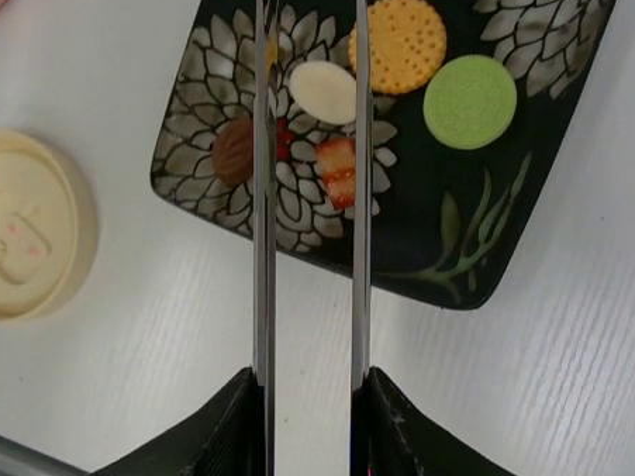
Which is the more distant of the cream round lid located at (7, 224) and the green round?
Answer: The cream round lid is further.
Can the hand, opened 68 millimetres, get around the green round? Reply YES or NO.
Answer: YES
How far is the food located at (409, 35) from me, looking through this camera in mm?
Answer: Roughly 270 millimetres from the viewpoint.
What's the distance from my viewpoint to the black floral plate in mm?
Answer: 275 millimetres, roughly.
